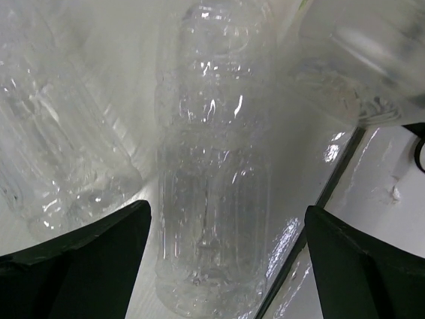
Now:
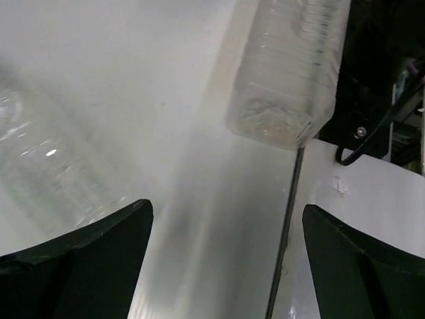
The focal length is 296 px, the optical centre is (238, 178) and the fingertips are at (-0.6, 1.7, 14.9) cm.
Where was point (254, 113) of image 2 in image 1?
[317, 72]
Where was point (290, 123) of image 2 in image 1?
[362, 97]
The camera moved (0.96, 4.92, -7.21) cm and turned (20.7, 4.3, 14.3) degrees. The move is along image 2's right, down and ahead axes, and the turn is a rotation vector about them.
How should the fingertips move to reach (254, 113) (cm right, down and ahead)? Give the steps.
Match in image 1: (317, 72)
Lens distortion: small
Corrected for the turn = (317, 72) rotated by (-20.7, -4.3, -14.3) degrees = (276, 171)
Parallax in y = 171 - 113 = 58 px
Pixels from centre = 171 - 178 = -7 px
Depth = (focal length * move down - pixels from centre * move ahead) / parallax = (296 * 4.92 - (-7) * (-7.21)) / 58 = (1456.32 - 50.47) / 58 = 1405.85 / 58 = 24.2 cm
Right of the camera = (x - centre x) * depth / focal length = (254 - 238) * 24.2 / 296 = 1.3 cm
Down from the camera = (y - centre y) * depth / focal length = (113 - 178) * 24.2 / 296 = -5.3 cm
Offset = (right, down, depth) - fingertips = (1.3, -5.3, 24.2) - (-0.6, 1.7, 14.9) = (1.9, -7.0, 9.3) cm
Between the fingers? no
